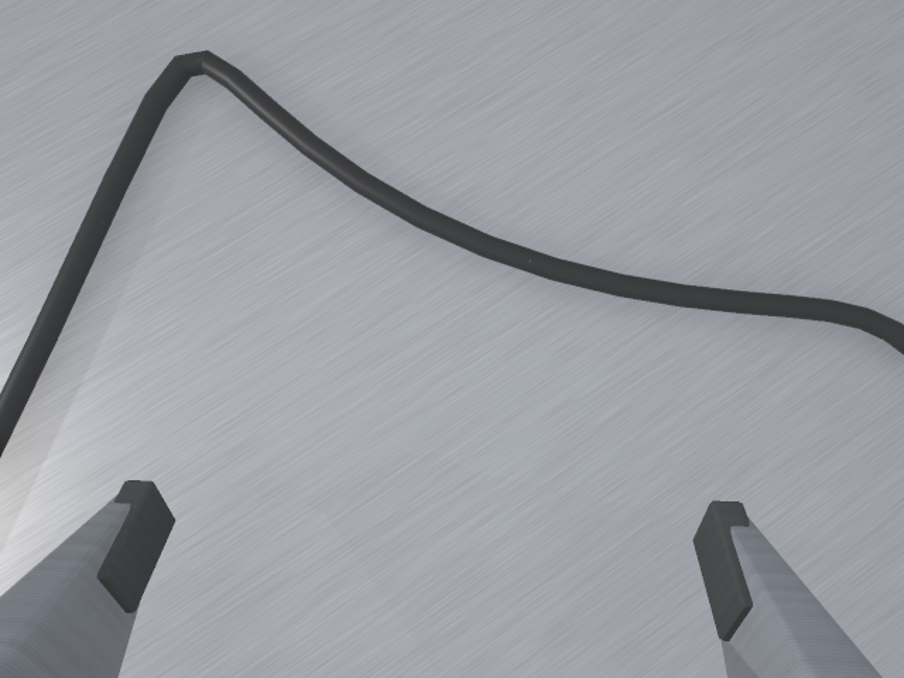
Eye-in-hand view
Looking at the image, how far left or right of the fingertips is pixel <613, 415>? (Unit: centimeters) 4.2 cm right
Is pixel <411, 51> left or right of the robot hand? left
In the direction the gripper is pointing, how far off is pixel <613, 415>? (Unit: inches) 1.3 in
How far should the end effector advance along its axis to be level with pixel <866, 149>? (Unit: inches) 3.5 in
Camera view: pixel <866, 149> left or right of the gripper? right
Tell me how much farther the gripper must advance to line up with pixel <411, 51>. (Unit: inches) 3.8 in
